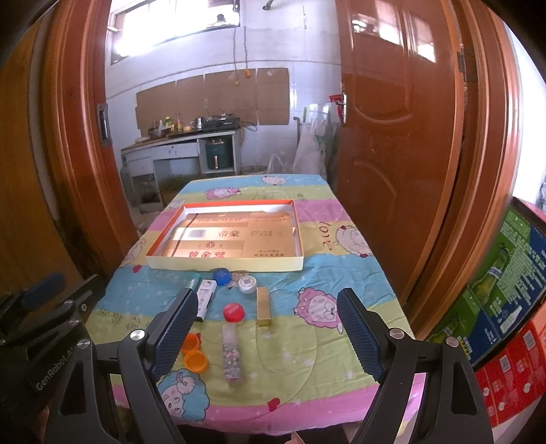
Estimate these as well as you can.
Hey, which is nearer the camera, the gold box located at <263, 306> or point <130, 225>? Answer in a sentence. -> For the gold box located at <263, 306> versus point <130, 225>, closer to the camera is the gold box located at <263, 306>.
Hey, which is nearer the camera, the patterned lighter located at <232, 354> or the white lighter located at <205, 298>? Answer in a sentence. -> For the patterned lighter located at <232, 354> versus the white lighter located at <205, 298>, closer to the camera is the patterned lighter.
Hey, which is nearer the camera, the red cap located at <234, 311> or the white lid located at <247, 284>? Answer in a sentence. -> For the red cap located at <234, 311> versus the white lid located at <247, 284>, closer to the camera is the red cap.
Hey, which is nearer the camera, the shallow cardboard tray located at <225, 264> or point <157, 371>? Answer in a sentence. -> For the shallow cardboard tray located at <225, 264> versus point <157, 371>, closer to the camera is point <157, 371>.
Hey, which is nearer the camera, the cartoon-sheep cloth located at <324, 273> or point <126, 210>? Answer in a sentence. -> For the cartoon-sheep cloth located at <324, 273> versus point <126, 210>, closer to the camera is the cartoon-sheep cloth located at <324, 273>.
